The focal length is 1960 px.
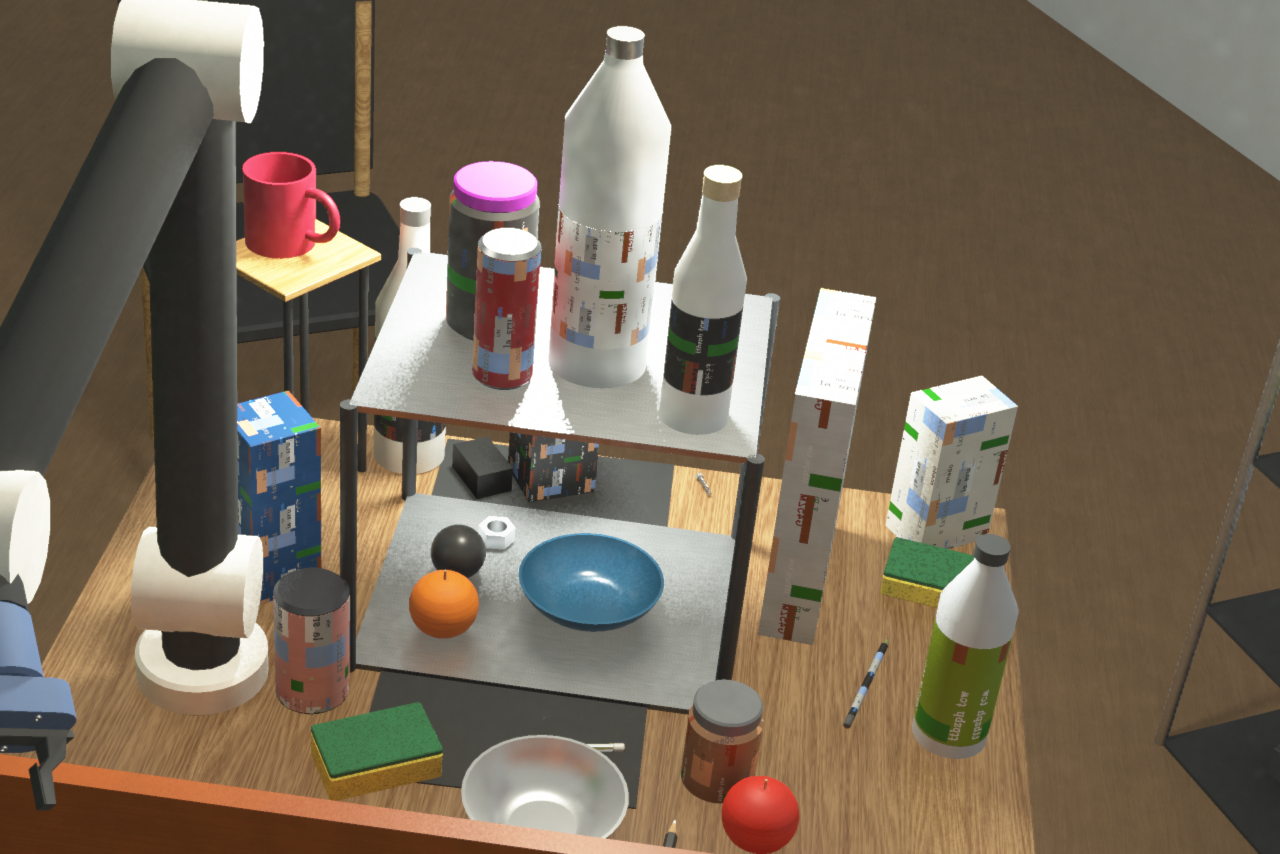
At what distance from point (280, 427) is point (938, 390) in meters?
0.663

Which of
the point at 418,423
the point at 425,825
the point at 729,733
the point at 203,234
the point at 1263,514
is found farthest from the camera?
the point at 1263,514

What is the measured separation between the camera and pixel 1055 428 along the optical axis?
12.757 ft

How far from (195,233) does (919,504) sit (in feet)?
2.704

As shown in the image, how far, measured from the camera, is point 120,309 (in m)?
1.400

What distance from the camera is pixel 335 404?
3737 mm

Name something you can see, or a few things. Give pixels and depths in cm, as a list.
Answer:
- pen [865, 685]: 184.6 cm
- bowl [546, 787]: 169.5 cm

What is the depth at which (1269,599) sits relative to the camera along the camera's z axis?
9.875 ft

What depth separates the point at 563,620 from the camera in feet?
6.027

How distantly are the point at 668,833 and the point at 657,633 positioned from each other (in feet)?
0.877

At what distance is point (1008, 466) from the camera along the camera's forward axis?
3761 millimetres

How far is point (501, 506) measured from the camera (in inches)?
80.04

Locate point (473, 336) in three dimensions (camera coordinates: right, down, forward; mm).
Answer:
(-149, -81, 1745)

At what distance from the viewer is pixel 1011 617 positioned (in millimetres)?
1709

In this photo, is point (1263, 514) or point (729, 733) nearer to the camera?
point (729, 733)

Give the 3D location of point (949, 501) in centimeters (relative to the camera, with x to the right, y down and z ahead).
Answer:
(31.7, 7.6, 200.6)

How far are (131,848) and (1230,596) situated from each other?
247.6 centimetres

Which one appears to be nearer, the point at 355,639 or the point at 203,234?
the point at 203,234
